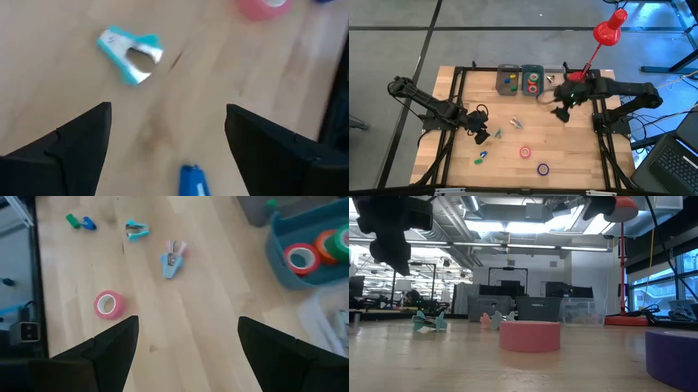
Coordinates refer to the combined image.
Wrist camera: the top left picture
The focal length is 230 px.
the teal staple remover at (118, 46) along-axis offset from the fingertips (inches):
4
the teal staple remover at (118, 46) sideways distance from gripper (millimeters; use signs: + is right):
-34
